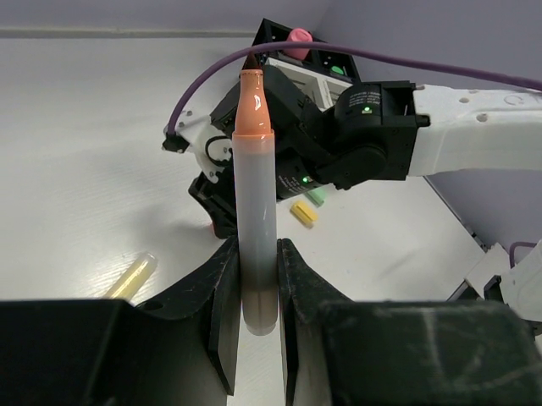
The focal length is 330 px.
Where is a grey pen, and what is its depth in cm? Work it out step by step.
Location: (256, 195)
Opposite edges: (236, 200), (275, 199)
Size in the image = √((275 - 236)² + (200 - 199)²) = 39 px
Actual size ≈ 1.4 cm
Depth = focal length × actual size / size in the image = 330 × 1.4 / 39 = 11.8 cm
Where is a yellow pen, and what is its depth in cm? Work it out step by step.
Location: (131, 277)
Opposite edges: (124, 273), (140, 287)
Size in the image = √((140 - 124)² + (287 - 273)²) = 21 px
Actual size ≈ 2.5 cm
Depth = focal length × actual size / size in the image = 330 × 2.5 / 21 = 39.3 cm
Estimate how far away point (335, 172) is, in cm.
28.1
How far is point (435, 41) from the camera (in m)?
0.721
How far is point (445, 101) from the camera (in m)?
0.259
